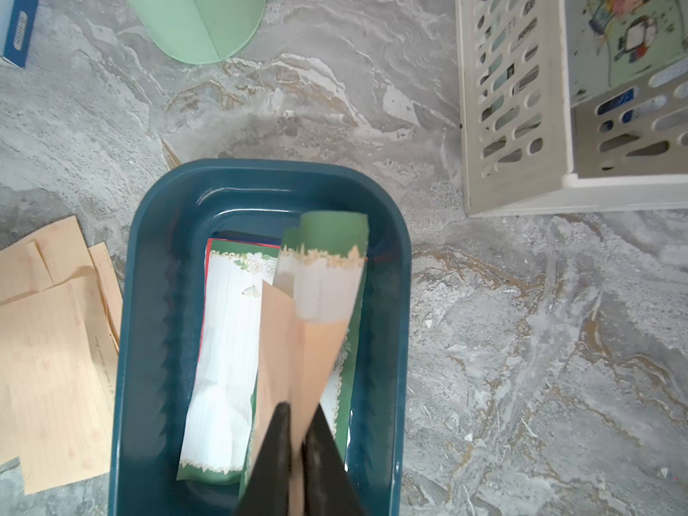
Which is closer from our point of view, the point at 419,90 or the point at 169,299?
the point at 169,299

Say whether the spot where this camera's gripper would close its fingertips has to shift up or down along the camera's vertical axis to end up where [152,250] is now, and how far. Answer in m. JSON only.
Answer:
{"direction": "up", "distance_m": 0.054}

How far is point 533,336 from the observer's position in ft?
0.820

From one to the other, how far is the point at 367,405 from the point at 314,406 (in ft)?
0.472

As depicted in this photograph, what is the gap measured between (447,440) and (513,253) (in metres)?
0.146

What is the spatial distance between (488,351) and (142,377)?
0.251 m

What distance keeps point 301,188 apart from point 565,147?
0.139 metres

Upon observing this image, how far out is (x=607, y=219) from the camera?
258 mm

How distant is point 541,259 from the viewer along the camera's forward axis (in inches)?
9.91

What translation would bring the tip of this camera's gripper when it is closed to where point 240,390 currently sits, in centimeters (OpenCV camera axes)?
(-6.6, 4.5, 11.7)

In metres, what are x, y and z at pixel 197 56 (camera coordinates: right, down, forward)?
(-0.120, -0.152, 0.216)

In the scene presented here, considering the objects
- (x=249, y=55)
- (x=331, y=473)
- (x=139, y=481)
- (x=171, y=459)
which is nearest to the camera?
(x=331, y=473)

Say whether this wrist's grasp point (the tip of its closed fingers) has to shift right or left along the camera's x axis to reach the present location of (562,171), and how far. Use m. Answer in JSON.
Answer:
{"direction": "right", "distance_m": 0.119}

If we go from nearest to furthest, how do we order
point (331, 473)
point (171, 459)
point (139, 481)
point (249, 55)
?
1. point (331, 473)
2. point (139, 481)
3. point (171, 459)
4. point (249, 55)

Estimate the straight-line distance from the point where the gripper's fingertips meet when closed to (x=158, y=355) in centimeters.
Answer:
14.1

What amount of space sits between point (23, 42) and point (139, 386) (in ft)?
0.950

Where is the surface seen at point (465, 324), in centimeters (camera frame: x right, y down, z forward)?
(9.2, 4.8, 24.4)

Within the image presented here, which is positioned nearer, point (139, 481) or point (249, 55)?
point (139, 481)

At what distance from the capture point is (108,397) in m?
0.208

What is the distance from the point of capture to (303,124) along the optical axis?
233 millimetres

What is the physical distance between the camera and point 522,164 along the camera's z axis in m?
0.185

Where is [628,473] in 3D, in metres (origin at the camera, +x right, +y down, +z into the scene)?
(0.210, 0.151, 0.256)

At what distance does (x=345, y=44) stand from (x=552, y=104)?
0.514ft

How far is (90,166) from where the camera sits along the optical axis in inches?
8.40

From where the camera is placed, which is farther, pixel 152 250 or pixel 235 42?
pixel 235 42

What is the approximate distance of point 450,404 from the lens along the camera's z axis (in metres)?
0.242

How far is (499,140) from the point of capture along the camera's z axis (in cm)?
22.8
